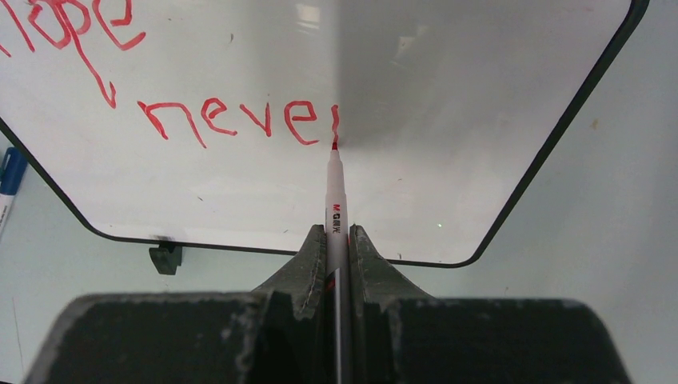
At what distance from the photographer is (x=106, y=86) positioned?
16.9cm

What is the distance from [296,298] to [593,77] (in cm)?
15.8

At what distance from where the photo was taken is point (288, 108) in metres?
0.17

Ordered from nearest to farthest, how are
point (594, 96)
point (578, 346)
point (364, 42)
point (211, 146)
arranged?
point (578, 346)
point (364, 42)
point (211, 146)
point (594, 96)

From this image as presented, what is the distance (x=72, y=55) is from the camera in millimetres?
158

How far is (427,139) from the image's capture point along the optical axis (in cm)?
18.1

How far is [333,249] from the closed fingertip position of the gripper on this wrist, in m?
0.04

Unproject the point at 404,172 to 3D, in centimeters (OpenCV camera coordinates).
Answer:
(3.6, -1.2, 20.0)

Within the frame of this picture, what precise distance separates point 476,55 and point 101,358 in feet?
0.52

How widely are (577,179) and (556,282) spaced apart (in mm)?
92

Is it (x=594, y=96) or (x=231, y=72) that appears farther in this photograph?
(x=594, y=96)

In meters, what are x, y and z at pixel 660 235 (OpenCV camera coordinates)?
(0.282, 0.037, 0.302)

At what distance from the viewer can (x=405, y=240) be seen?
9.83 inches

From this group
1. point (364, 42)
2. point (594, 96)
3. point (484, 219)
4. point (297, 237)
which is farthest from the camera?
point (594, 96)

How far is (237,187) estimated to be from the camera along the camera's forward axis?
22.0cm

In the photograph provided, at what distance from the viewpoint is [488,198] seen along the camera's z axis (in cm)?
21.1

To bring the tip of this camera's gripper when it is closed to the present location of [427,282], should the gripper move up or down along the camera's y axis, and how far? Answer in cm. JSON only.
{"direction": "down", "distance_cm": 6.0}

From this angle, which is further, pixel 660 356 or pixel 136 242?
pixel 660 356

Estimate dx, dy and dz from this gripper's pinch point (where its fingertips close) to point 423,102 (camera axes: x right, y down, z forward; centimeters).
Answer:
(3.9, -6.1, 1.4)

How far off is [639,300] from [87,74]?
0.44m

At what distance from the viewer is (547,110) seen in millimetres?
162

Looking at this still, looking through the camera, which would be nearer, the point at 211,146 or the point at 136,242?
the point at 211,146

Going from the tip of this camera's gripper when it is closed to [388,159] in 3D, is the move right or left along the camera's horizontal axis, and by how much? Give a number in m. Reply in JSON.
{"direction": "right", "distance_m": 0.027}

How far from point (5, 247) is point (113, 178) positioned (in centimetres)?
16.5

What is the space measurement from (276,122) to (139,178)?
0.349ft

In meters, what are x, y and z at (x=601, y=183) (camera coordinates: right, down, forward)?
(0.228, -0.009, 0.299)

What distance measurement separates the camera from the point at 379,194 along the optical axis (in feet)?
0.71
